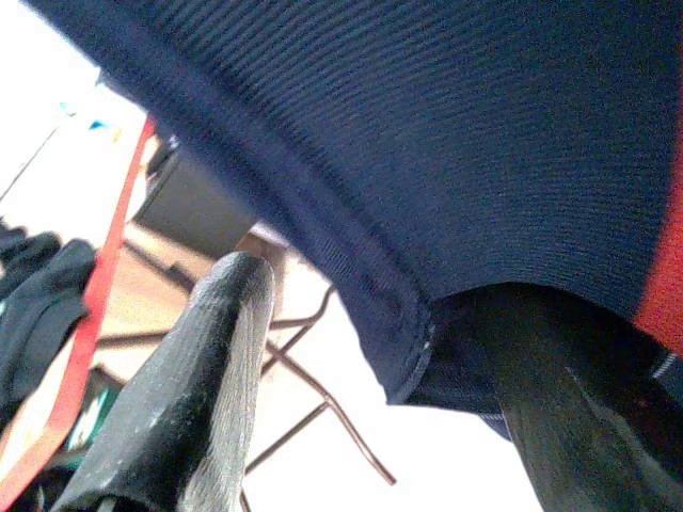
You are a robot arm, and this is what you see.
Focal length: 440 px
Q1. Depth of pixel (391, 53) from the viewer? Tell me briefly.
A1. Roughly 6.2 cm from the viewpoint.

Q2. which of pixel (620, 274) and pixel (15, 271) does the camera see from farther away
Answer in a sentence.
A2. Pixel (15, 271) is the more distant one.

Q3. What's the z-distance of pixel (558, 105) from the camera? Tell me briefly.
A3. 6.2 cm.

Q4. If you stretched a string from pixel (445, 480) straight to pixel (620, 274), how long would it be? Tell me briefly.
A4. 84.7 cm

Q5. Estimate depth: pixel (586, 121). Answer in a sentence.
A5. Its depth is about 6.2 cm.

Q6. what depth is pixel (445, 480) at
Answer in a sentence.
A6. Its depth is about 78.9 cm.

Q7. Work out how far pixel (233, 168) is from the camera's viewpoint. Tell me briefly.
A7. Somewhere near 7.7 cm.

Q8. How much is the distance from pixel (15, 271) to pixel (586, 121)? Tell me briefly.
A8. Somewhere around 51.2 cm.

